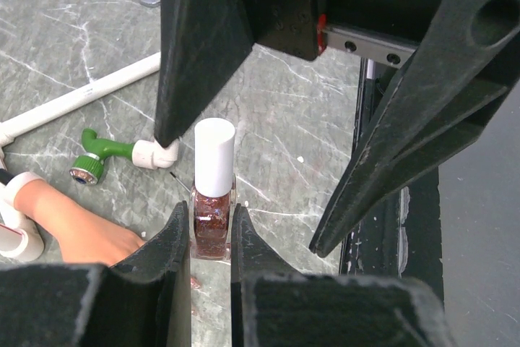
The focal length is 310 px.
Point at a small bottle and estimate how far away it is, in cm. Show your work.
Pixel: (212, 194)
Edge pixels: (193, 187), (235, 190)
Size in the image = √((235 - 193)² + (190 - 187)²) = 42 px
Real size ≈ 1.8 cm
Depth = focal length · real size / size in the image = 310 · 1.8 / 42 = 13.3 cm
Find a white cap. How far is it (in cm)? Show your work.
Pixel: (214, 129)
Edge pixels: (214, 118), (214, 196)
Size in the image = 196 - 118 = 78 px
Real size ≈ 3.1 cm
Depth = focal length · real size / size in the image = 310 · 3.1 / 78 = 12.3 cm
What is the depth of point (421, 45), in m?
0.079
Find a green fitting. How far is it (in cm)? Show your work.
Pixel: (102, 148)
Edge pixels: (93, 183), (108, 140)
Size in the image = √((108 - 93)² + (183 - 140)²) = 46 px
Real size ≈ 6.6 cm
Depth = focal length · real size / size in the image = 310 · 6.6 / 46 = 44.5 cm
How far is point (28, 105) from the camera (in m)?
0.498
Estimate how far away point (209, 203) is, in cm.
12.8
